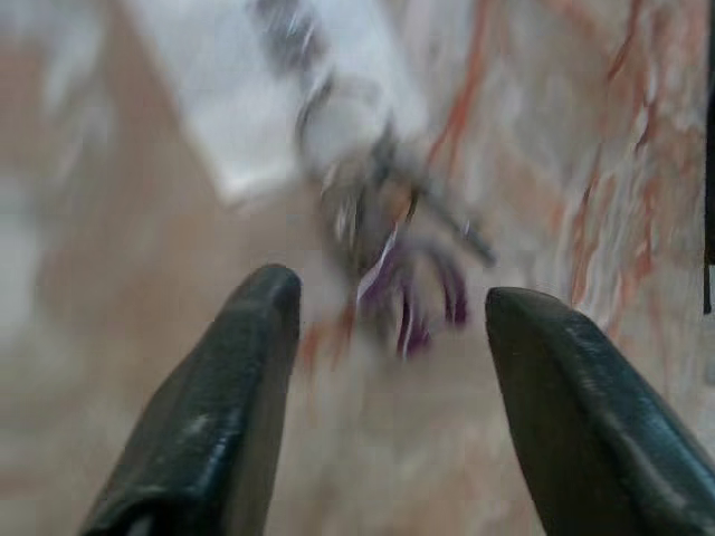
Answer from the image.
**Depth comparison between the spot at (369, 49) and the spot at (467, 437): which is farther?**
spot at (467, 437)

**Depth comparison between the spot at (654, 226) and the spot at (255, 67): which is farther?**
spot at (654, 226)

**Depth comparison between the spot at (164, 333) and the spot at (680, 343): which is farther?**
spot at (680, 343)

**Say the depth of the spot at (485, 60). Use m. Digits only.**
0.210

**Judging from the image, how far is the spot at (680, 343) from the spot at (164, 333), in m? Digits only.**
0.604

